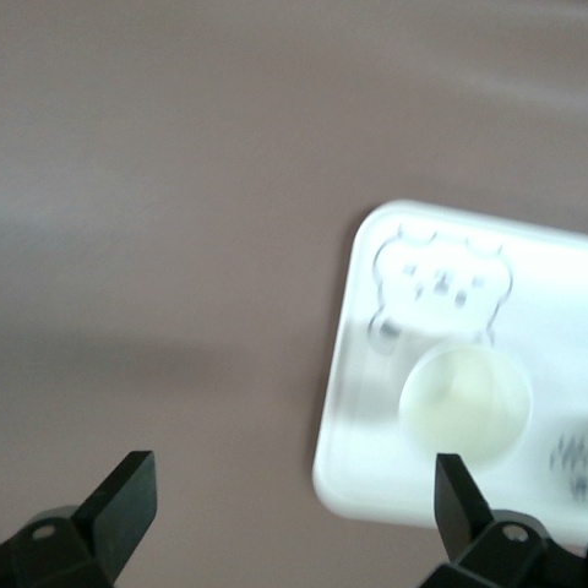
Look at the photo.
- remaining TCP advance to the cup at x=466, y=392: 18 centimetres
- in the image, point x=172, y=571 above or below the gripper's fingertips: below
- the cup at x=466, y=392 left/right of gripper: right
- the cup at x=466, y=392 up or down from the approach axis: down
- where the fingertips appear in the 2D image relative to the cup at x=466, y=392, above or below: below
